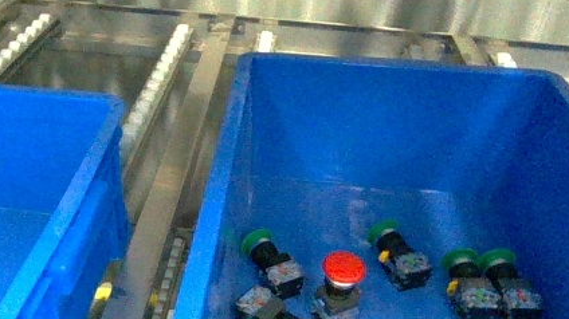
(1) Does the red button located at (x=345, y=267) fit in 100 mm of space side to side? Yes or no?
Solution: Yes.
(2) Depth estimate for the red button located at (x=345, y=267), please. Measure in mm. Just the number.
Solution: 535
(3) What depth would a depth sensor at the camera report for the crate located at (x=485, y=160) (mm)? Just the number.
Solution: 663
